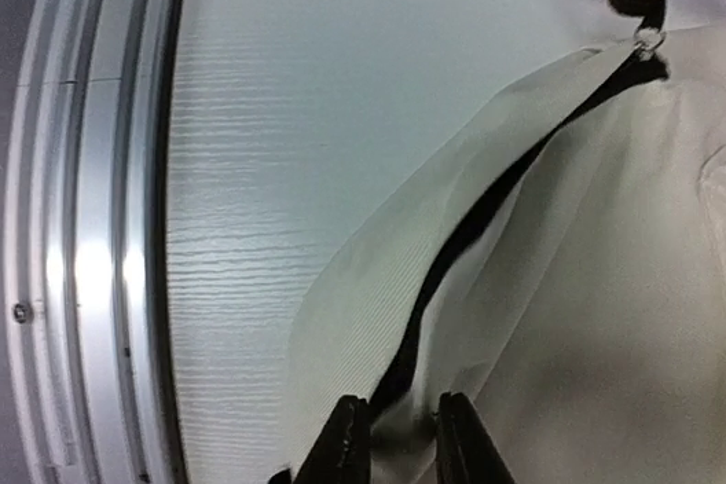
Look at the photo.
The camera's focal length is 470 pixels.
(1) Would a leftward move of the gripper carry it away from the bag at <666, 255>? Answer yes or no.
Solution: yes
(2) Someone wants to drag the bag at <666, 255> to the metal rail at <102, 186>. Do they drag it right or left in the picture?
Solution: left
